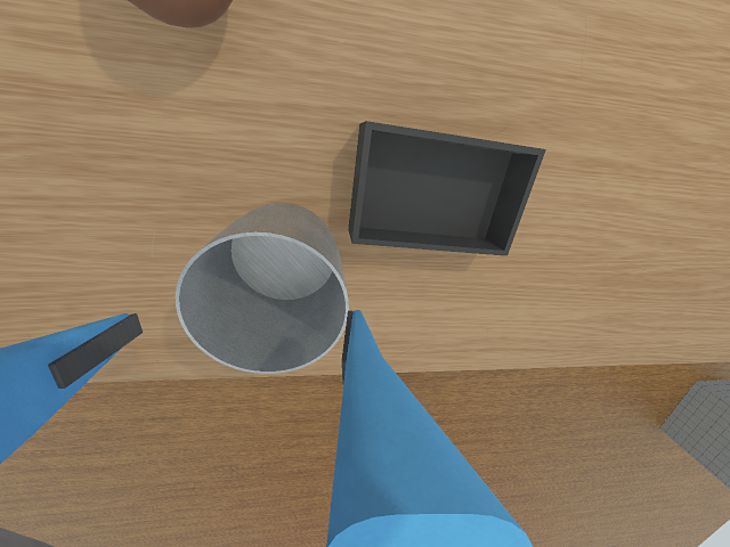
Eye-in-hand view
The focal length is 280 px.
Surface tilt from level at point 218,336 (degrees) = 90
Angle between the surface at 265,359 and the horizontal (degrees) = 90
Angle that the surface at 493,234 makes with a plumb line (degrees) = 1
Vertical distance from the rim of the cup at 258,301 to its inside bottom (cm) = 7.2
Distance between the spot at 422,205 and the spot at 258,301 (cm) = 13.6
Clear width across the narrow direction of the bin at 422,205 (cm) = 6.1
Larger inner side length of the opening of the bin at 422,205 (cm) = 10.2
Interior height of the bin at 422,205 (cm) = 2.6
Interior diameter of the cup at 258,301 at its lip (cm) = 7.7
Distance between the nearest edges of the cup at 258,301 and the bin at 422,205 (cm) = 1.0
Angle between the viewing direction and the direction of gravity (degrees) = 27
